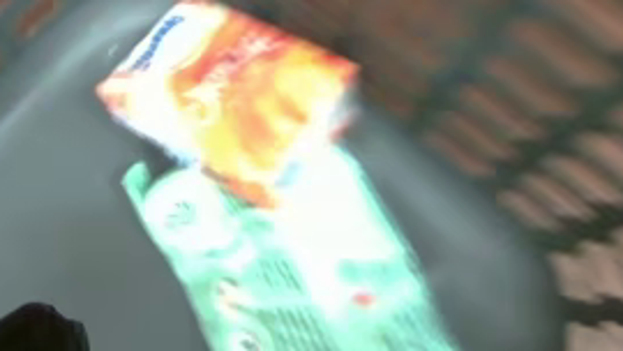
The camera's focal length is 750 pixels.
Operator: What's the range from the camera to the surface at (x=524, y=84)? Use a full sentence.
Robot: In this image, the depth of the surface at (x=524, y=84) is roughly 21.1 cm.
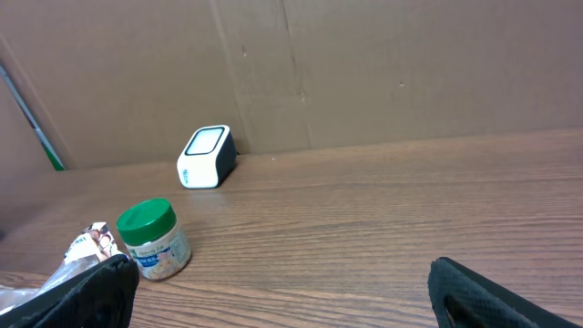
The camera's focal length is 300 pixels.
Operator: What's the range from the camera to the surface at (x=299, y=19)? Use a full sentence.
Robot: In this image, the depth of the surface at (x=299, y=19) is roughly 54.5 cm.
